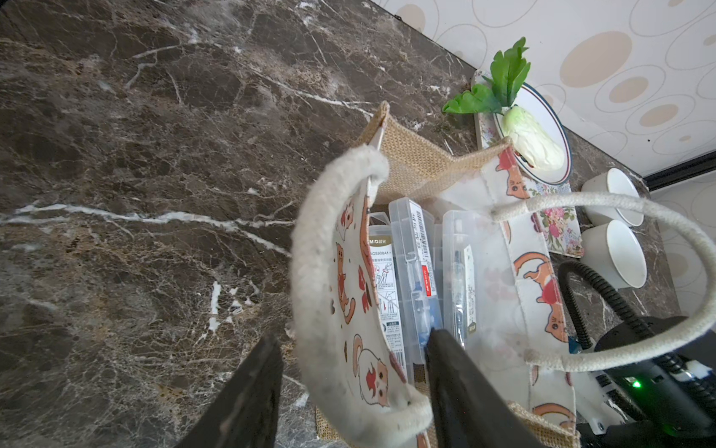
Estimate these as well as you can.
how far is it the spot at <228, 12> to the spot at <138, 395>
[cm] Leave out the unit.
=> 37.5
From this vantage point, how far off is the spot at <335, 210>? [cm] Leave out the unit.
=> 7.5
I need the actual distance from the spot at <409, 9> to the spot at <558, 373>, not the on-screen one. [cm] Leave out the unit.
=> 53.9
